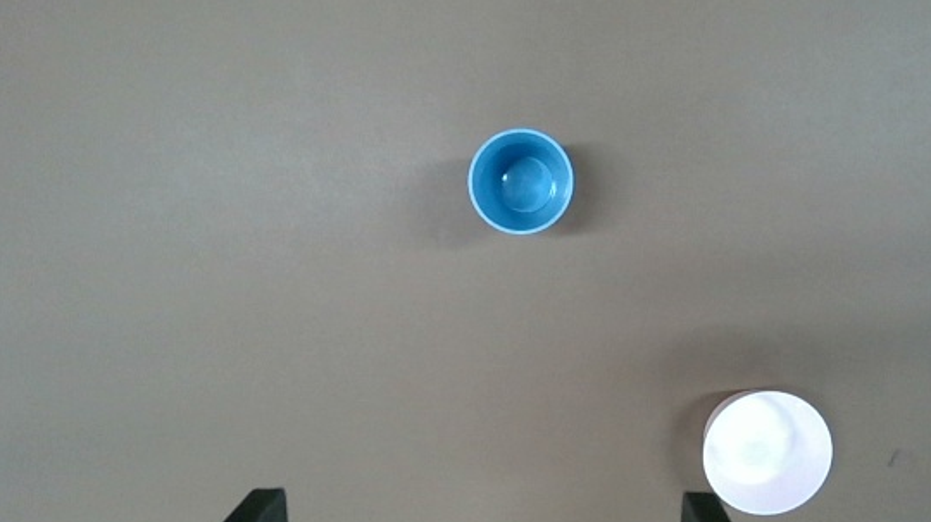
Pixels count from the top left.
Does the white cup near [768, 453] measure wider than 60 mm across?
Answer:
yes
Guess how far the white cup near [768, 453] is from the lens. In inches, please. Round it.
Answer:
26
